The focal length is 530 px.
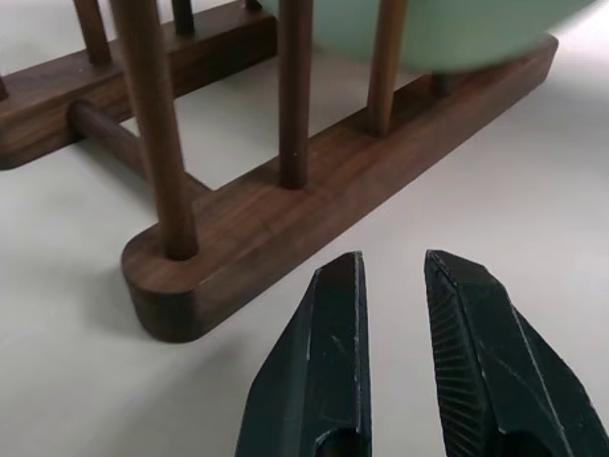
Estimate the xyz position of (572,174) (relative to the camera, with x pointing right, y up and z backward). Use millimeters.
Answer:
(102, 21, -192)

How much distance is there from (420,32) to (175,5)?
105 millimetres

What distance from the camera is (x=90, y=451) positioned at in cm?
11.6

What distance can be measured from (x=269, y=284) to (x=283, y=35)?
67mm

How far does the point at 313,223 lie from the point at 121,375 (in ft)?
0.21

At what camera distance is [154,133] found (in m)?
0.11

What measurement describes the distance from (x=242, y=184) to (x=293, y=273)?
30mm

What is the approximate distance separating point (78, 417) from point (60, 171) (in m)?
0.09

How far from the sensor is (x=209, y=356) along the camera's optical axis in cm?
13.4

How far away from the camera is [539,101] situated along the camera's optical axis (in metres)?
0.23

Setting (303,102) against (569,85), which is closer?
(303,102)

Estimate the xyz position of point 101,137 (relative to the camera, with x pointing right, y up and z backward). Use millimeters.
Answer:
(-68, 31, -180)

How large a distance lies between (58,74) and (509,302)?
180mm

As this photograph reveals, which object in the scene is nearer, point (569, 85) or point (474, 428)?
point (474, 428)

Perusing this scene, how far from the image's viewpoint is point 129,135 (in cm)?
17.4

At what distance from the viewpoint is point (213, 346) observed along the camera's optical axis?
0.14 metres

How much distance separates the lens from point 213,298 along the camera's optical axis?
132 mm

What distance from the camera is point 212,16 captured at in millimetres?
232

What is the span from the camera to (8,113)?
175 millimetres

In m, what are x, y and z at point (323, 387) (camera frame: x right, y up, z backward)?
(0.002, -0.019, -0.063)

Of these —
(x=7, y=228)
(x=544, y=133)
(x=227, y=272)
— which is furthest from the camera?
(x=544, y=133)

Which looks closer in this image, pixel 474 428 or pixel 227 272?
pixel 474 428

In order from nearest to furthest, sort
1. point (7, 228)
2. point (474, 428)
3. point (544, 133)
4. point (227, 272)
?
point (474, 428)
point (227, 272)
point (7, 228)
point (544, 133)
